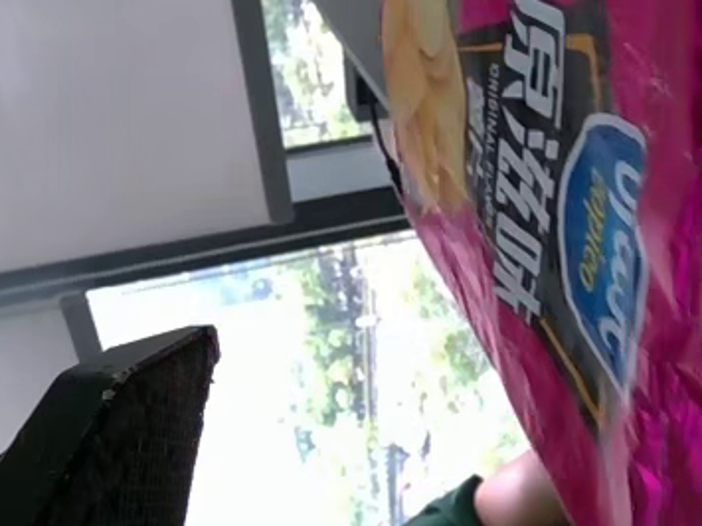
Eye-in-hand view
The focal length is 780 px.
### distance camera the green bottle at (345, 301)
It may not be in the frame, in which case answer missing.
missing

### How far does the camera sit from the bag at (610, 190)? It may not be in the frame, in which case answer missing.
9.3 centimeters.

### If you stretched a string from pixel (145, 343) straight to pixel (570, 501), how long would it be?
7.5 centimeters.

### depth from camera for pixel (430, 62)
16.0 centimeters.

